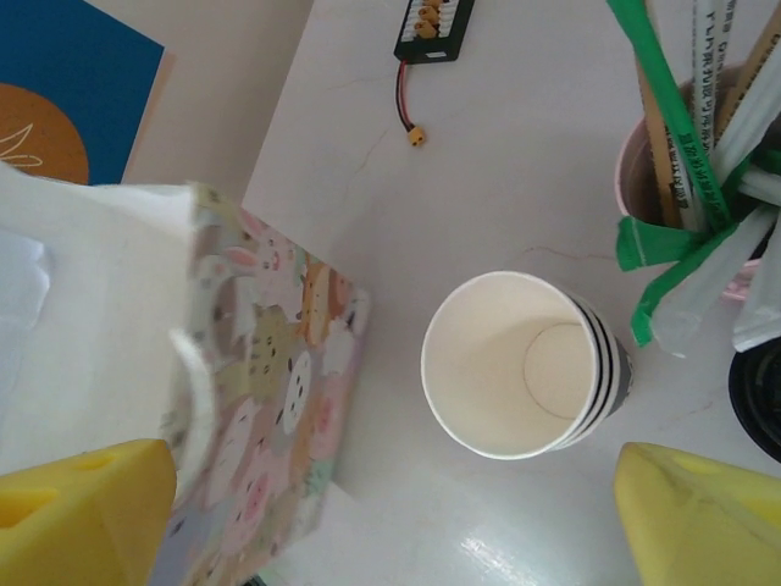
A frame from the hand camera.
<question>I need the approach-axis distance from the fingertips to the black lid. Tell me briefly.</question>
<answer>Still 136 mm.</answer>
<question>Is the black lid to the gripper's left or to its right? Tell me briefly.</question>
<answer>From what I can see, right.</answer>
